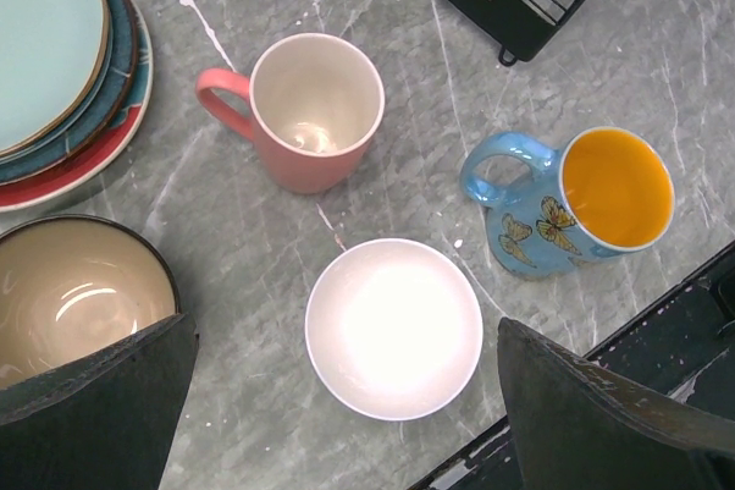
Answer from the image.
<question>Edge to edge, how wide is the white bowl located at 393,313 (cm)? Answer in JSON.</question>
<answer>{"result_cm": 11.7}</answer>
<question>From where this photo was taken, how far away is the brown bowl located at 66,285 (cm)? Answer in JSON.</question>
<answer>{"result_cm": 33.6}</answer>
